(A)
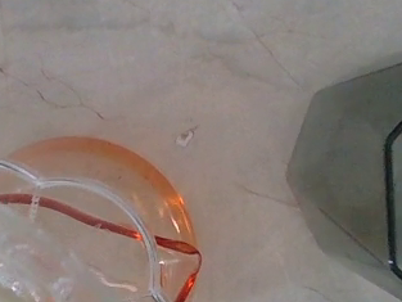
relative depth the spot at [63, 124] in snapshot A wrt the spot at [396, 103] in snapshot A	80 mm
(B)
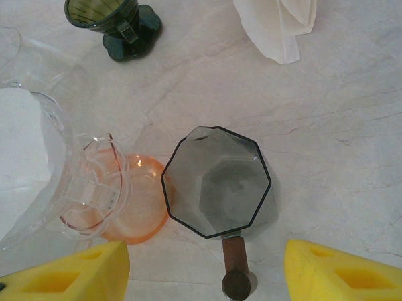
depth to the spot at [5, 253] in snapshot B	354 mm
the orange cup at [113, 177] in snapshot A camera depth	222 mm
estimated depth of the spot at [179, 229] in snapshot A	226 mm
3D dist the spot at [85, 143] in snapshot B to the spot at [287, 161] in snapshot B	271 mm
